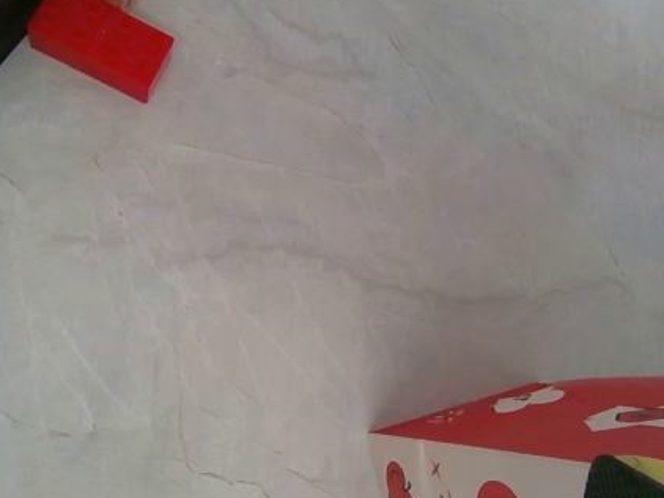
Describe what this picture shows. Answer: A pale, marble-like surface with faint veins holds a red plastic brick in the upper left and part of a red and white patterned object in the lower right, with dark shapes at the upper-left and lower-right edges.
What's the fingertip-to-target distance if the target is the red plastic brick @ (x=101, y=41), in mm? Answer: About 264 millimetres.
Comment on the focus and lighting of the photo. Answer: The photo is slightly soft and grainy, with dim, fairly even lighting.
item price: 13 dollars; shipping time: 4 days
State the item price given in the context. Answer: The item price is 13 dollars.
